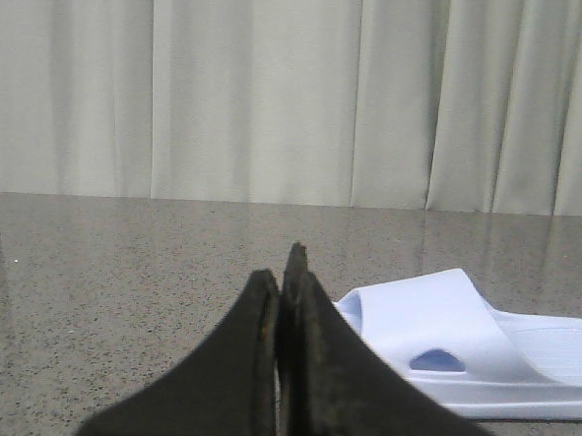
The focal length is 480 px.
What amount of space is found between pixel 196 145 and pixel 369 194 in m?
0.283

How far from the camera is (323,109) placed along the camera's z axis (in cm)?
72.5

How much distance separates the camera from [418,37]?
0.692 meters

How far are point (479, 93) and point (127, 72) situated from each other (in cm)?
52.3

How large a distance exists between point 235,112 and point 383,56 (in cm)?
23.5

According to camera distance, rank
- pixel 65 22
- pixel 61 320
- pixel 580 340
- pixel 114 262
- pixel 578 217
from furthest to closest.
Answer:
pixel 578 217
pixel 65 22
pixel 114 262
pixel 61 320
pixel 580 340

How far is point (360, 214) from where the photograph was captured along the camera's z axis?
2.383 feet

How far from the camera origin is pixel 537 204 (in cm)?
76.1

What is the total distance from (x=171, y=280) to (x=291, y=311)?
366 mm

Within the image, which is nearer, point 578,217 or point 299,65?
point 299,65

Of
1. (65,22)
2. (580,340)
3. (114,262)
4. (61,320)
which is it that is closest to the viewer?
(580,340)

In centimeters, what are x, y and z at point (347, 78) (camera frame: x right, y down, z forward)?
(8.3, -20.8, 71.1)

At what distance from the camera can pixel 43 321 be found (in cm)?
37.7

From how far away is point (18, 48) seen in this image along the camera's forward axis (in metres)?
0.713

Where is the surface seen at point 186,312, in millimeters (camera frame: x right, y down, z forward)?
(-85, 77, 397)

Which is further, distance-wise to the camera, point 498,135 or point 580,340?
point 498,135

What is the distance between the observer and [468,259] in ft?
1.803

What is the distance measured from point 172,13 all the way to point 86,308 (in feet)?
1.564

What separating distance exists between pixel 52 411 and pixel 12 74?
623mm

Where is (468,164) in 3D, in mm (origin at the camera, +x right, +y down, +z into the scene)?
(270, -81, 738)

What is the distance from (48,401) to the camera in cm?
28.5

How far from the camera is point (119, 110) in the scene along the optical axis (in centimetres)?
73.6

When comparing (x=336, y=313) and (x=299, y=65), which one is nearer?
(x=336, y=313)
